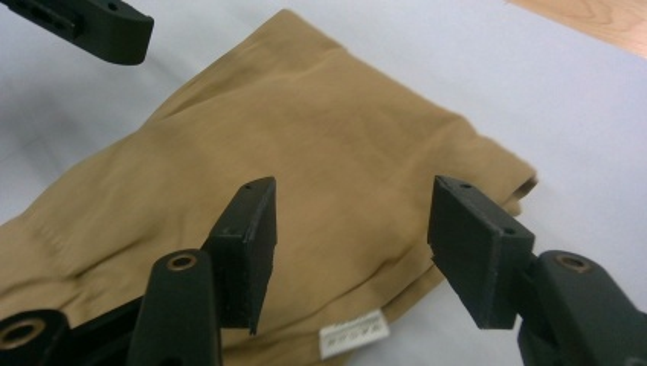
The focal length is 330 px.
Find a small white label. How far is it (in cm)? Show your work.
Pixel: (351, 334)
Edge pixels: (320, 344), (386, 322)
Size in the image = sqrt((386 - 320)^2 + (344 - 322)^2) = 70 px
Actual size: about 2.7 cm
Distance from the camera = focal length * actual size / size in the image = 330 * 2.7 / 70 = 12.7 cm
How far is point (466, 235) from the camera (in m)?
0.082
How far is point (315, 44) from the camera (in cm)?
21.7
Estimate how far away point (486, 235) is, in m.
0.074
